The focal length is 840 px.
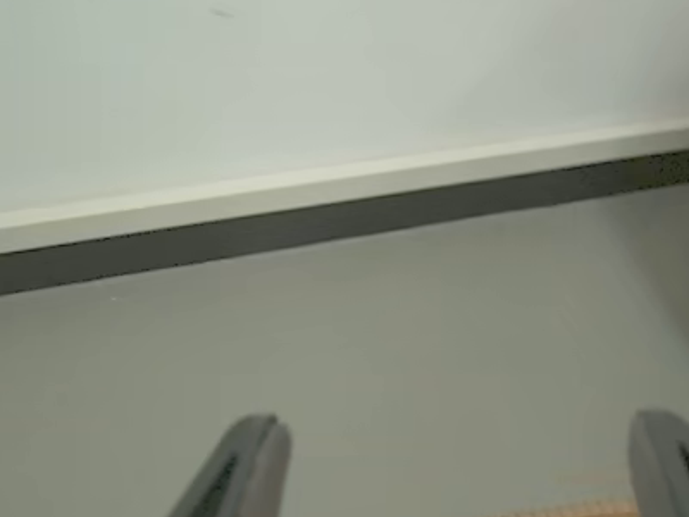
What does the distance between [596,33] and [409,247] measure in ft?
0.711

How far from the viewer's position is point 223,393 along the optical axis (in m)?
0.582

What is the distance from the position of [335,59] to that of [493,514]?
0.321 meters

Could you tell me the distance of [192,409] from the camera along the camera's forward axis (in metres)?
0.573

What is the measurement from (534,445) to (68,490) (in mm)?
304

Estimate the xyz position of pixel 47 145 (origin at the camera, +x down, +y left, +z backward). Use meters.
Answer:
(-0.071, 0.189, -0.576)

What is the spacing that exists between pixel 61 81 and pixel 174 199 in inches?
4.33

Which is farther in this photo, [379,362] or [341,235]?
[341,235]

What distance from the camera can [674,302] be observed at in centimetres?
66.0

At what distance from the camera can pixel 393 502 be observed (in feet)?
1.723

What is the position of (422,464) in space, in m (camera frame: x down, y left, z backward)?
(0.137, -0.052, -0.547)

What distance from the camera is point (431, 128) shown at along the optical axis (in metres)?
0.653

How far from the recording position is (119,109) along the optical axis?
0.573 meters

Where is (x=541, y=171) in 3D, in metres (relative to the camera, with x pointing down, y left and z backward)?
(-0.073, -0.167, -0.709)

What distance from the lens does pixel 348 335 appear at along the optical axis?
62.5 centimetres

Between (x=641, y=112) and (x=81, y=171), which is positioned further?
(x=641, y=112)

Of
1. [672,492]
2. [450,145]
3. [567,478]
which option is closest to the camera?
[672,492]

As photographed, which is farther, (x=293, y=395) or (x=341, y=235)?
(x=341, y=235)

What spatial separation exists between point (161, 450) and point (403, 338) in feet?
0.628

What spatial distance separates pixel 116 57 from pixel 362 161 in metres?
0.192

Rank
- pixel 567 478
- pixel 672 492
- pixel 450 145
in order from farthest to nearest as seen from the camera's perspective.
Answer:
pixel 450 145 > pixel 567 478 > pixel 672 492

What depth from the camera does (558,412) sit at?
579mm

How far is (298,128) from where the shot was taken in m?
0.620
